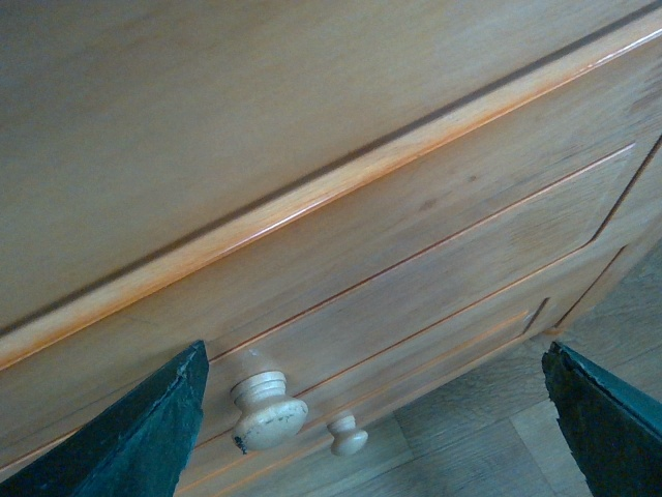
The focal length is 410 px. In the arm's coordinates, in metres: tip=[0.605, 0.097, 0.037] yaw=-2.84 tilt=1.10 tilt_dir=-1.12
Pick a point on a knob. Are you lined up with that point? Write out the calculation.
Knob: at (272, 418)
Going straight down, the gripper lands at: (440, 464)
Gap right in the picture ≈ -0.034 m
Gap up in the picture ≈ -0.011 m, ignoring height (the point only appears above the landing spot because of the viewpoint)
Picture right, in the arm's axes = (cos(yaw), sin(yaw)) = (cos(-2.84), sin(-2.84)) = (-0.955, -0.297)
Picture up, in the arm's axes = (-sin(yaw), cos(yaw)) = (0.297, -0.955)
Move = gap right × picture right + gap up × picture up = -0.034 × (-0.955, -0.297) + (-0.011) × (0.297, -0.955) = (0.029, 0.021) m
Goal = tip + move = (0.605, 0.097) + (0.029, 0.021) = (0.634, 0.118) m
Length of the move = √(0.029² + 0.021²) = 0.036 m
Lined up (within 0.02 m)? 0.036 ≥ 0.02, so no
